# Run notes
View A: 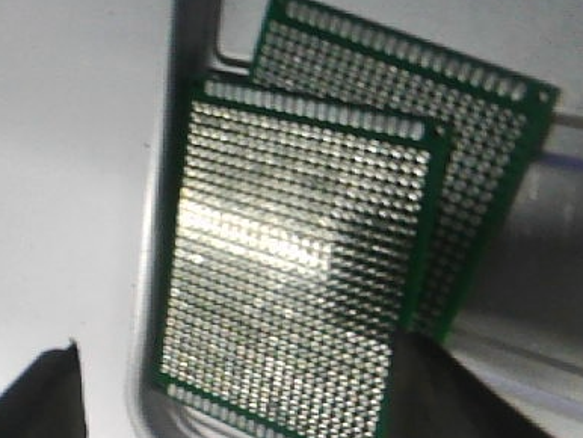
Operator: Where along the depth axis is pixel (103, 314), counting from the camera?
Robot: 0.198 meters.
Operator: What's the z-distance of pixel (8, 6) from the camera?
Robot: 0.197 meters.
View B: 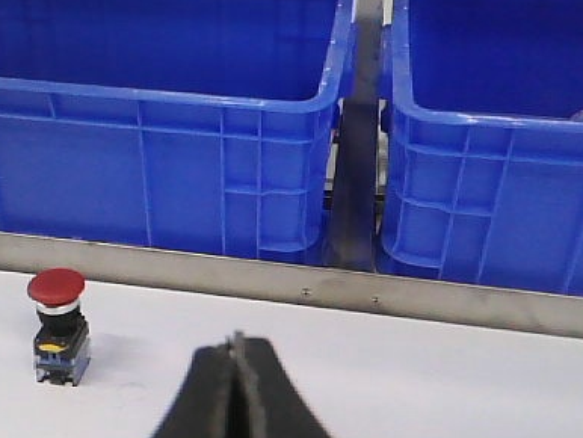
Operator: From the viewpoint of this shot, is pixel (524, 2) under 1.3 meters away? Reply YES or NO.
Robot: YES.
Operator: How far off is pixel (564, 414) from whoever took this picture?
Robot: 0.524 meters.
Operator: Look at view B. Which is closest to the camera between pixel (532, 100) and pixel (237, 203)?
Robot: Pixel (237, 203).
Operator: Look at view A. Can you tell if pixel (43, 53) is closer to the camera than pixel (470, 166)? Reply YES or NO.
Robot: NO.
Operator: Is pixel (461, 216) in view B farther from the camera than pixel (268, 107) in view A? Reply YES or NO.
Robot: YES.
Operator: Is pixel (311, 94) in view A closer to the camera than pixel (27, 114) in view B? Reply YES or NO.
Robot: YES.
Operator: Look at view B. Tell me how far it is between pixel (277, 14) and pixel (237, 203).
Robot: 0.300 meters.
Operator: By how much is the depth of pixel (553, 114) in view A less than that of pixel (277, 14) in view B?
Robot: 0.661 meters.
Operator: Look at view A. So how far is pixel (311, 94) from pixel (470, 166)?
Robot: 0.035 meters.
